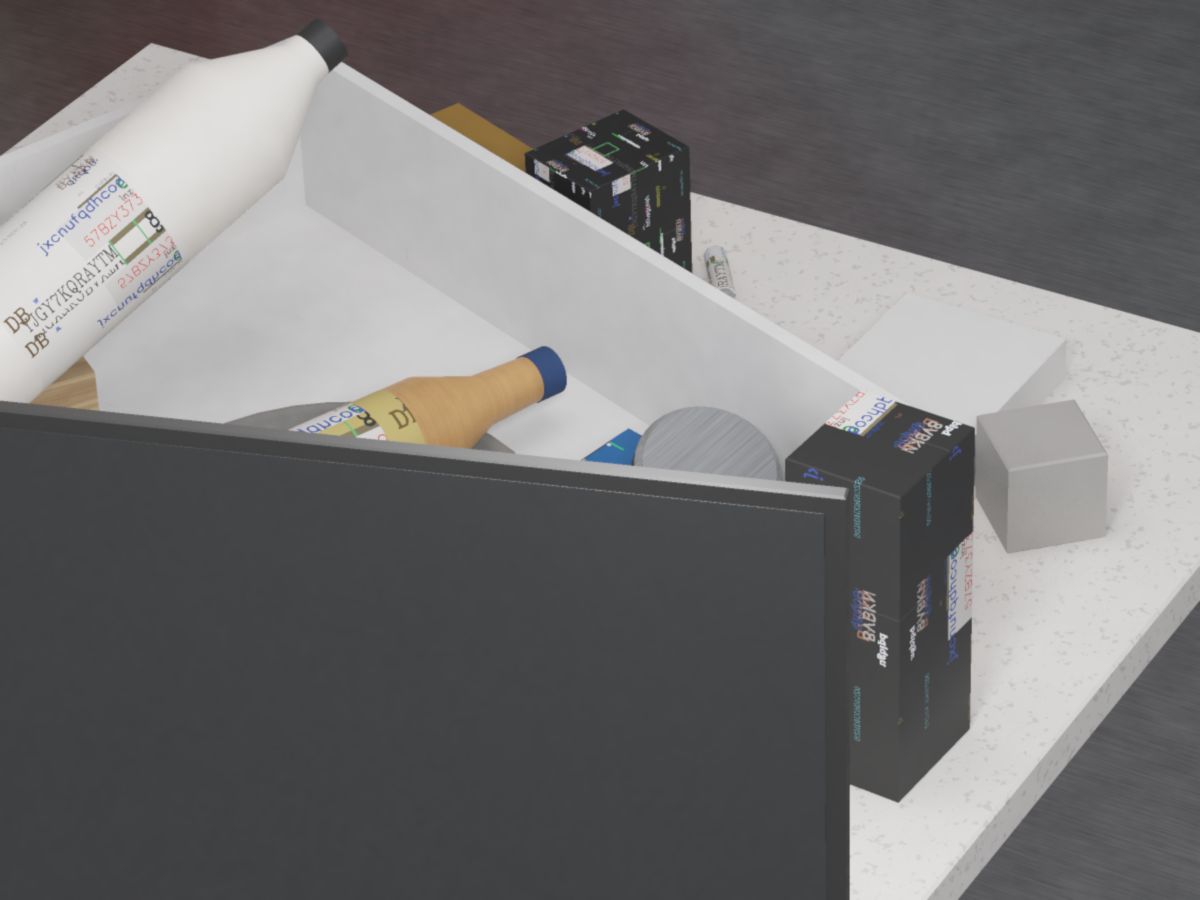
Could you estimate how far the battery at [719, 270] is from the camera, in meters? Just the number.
2.88
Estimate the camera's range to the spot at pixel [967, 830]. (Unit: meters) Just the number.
2.44
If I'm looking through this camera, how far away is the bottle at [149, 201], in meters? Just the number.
2.67
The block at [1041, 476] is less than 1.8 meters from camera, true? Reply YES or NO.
NO.
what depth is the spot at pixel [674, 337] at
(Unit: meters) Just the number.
2.70
